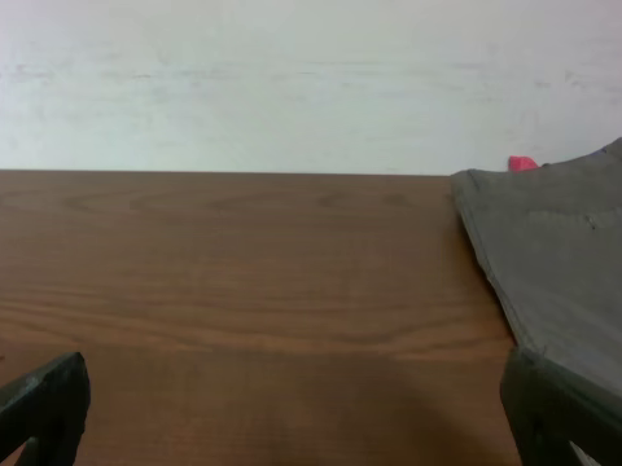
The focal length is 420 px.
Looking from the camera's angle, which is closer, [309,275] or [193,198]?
[309,275]

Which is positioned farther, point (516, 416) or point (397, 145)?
point (397, 145)

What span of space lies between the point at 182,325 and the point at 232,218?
18.0cm

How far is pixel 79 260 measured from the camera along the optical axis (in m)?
0.422

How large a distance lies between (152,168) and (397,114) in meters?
0.358

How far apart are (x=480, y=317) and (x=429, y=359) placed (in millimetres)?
70

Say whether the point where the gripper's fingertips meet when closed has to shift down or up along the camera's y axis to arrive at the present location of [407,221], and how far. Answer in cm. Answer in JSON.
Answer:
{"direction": "up", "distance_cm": 4.7}

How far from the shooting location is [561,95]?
1.775 feet

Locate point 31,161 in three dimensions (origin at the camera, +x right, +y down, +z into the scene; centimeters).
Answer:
(-42.2, -10.9, 61.1)

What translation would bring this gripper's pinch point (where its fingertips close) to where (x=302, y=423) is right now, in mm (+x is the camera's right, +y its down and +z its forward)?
(-1, 89, 176)

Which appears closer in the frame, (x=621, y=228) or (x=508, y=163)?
(x=621, y=228)

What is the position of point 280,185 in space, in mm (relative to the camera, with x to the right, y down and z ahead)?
(-42, -65, 576)

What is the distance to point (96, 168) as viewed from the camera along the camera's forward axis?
61.5 centimetres

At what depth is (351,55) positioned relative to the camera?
1.718 feet

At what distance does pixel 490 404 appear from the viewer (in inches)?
11.26

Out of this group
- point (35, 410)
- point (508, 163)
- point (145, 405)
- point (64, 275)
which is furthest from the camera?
point (508, 163)

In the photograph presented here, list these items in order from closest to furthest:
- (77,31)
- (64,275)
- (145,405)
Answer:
(145,405), (64,275), (77,31)

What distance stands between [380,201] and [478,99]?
0.184 m

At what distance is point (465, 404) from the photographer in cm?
28.6

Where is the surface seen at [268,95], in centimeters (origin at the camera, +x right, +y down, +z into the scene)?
(-5.6, -18.2, 55.2)

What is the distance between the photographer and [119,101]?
1.844 feet

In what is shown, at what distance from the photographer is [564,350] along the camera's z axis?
0.325 metres

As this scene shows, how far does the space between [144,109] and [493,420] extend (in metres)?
0.538

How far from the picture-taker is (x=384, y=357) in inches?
12.58

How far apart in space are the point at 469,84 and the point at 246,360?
438 millimetres

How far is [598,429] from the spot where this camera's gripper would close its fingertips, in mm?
57

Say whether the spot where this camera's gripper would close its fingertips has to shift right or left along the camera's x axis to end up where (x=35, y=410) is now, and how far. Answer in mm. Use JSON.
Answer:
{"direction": "left", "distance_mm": 47}
